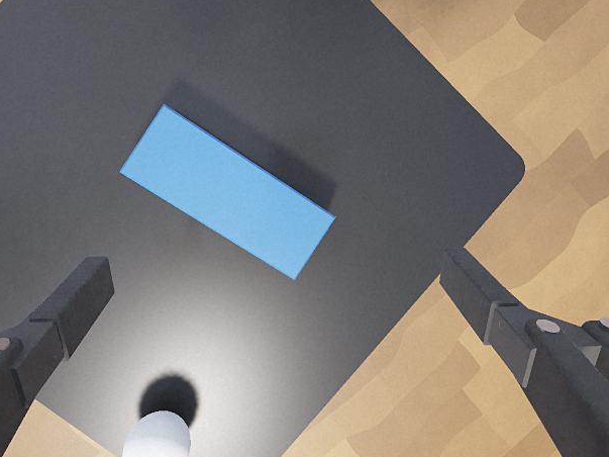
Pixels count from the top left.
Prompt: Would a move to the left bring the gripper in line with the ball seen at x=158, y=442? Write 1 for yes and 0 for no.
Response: 1

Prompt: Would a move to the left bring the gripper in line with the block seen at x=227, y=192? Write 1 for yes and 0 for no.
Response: 1

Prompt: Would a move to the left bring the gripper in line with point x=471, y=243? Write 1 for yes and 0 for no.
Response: 0

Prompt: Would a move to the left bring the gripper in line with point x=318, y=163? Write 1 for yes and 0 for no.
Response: 0

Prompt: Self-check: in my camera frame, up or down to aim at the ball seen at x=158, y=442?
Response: Down

